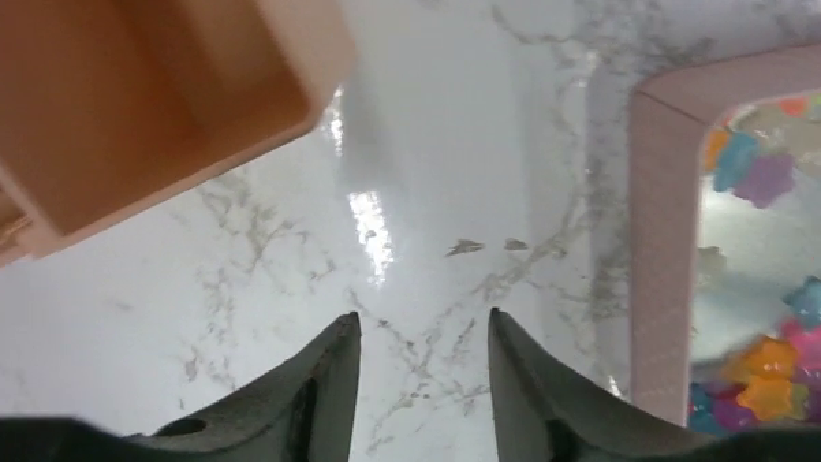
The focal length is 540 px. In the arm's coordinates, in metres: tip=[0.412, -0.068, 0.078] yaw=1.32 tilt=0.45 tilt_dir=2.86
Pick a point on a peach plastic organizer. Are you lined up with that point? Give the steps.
Peach plastic organizer: at (676, 105)
Where the gripper would land: (421, 236)
Offset right in the picture ≈ 0.077 m
Offset up in the picture ≈ 0.055 m
Picture right, in the arm's axes = (cos(yaw), sin(yaw)) = (cos(1.32), sin(1.32)) = (0.248, 0.969)
Picture up, in the arm's axes = (-sin(yaw), cos(yaw)) = (-0.969, 0.248)
Move = offset right × picture right + offset up × picture up = 0.077 × (0.248, 0.969) + 0.055 × (-0.969, 0.248) = (-0.034, 0.088) m
Target = tip + move = (0.412, -0.068) + (-0.034, 0.088) = (0.378, 0.020) m
Length of the move = √((-0.034)² + 0.088²) = 0.094 m
Lined up (within 0.02 m)? 0.094 ≥ 0.02, so no
